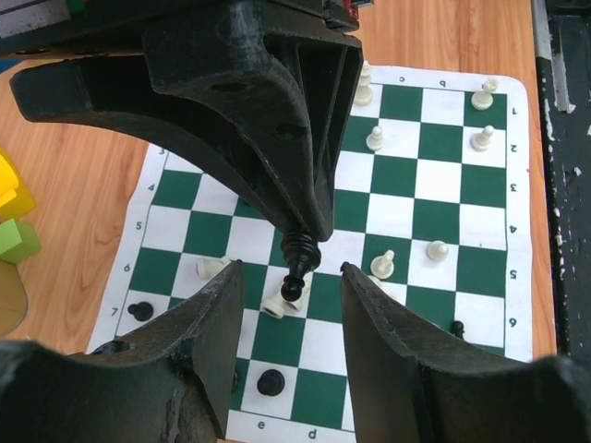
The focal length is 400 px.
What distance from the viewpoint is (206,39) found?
6.8 cm

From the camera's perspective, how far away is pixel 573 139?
0.342 meters

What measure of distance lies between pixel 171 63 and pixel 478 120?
0.342 m

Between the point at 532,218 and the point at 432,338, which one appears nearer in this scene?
the point at 432,338

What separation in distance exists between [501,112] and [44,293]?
0.425 m

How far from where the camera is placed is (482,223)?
12.65 inches

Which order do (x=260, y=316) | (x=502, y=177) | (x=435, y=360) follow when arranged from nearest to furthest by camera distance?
(x=435, y=360)
(x=260, y=316)
(x=502, y=177)

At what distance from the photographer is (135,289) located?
326 mm

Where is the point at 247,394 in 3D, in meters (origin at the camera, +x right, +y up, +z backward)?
(-0.036, -0.128, -0.294)

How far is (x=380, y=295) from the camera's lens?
11.1 centimetres

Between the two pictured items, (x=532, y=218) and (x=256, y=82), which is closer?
(x=256, y=82)

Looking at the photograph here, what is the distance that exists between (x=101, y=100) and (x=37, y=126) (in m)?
0.378

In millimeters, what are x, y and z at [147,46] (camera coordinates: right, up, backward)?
(-27, 32, -72)

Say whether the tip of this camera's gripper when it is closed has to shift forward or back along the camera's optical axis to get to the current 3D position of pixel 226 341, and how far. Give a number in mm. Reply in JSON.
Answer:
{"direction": "back", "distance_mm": 45}

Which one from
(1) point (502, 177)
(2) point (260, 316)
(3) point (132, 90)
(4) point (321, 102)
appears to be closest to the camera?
(3) point (132, 90)

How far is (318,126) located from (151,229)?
0.248 metres

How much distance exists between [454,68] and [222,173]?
1.052 feet

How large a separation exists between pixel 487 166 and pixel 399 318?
28.9 cm

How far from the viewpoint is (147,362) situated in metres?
0.059

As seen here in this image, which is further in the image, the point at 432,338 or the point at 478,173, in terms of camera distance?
the point at 478,173

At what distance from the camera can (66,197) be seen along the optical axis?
0.361 metres

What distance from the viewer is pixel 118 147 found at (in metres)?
0.374

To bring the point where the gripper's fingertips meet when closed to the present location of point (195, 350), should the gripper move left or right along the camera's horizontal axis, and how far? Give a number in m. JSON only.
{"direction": "left", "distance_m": 0.017}

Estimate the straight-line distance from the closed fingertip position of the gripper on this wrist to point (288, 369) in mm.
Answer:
174

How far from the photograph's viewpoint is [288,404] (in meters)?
0.289

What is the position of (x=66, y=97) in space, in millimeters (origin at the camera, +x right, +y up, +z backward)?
(-47, 25, -81)

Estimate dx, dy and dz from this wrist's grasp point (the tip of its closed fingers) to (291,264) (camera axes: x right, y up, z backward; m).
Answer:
(-0.001, 0.002, -0.009)
